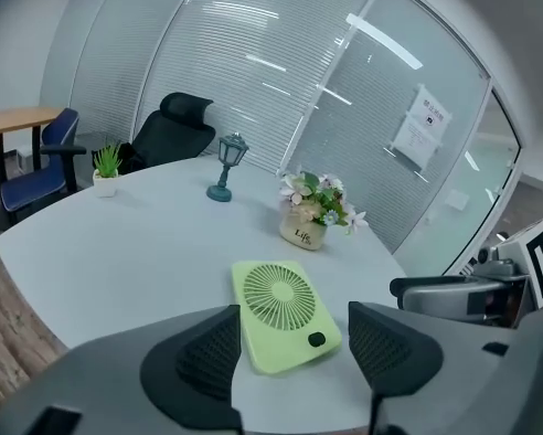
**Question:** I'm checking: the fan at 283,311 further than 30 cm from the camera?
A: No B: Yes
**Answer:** A

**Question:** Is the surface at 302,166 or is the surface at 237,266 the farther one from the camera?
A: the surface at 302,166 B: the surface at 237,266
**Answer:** A

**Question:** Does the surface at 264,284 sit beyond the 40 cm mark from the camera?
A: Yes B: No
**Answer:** B

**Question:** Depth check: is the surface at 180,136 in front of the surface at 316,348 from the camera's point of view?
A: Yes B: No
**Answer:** B

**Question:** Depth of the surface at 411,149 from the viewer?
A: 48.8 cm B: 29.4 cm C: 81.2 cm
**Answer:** C

